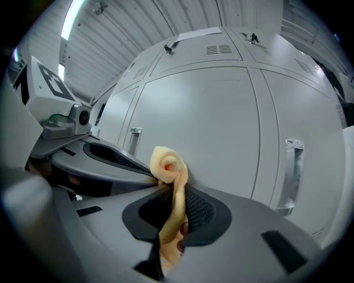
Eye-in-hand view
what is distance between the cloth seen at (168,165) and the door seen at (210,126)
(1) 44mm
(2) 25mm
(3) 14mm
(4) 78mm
(4) 78mm
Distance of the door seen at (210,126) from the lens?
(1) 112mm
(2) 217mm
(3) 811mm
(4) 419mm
(1) 112mm
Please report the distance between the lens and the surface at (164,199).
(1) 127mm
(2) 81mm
(2) 81mm
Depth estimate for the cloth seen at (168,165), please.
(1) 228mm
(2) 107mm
(2) 107mm
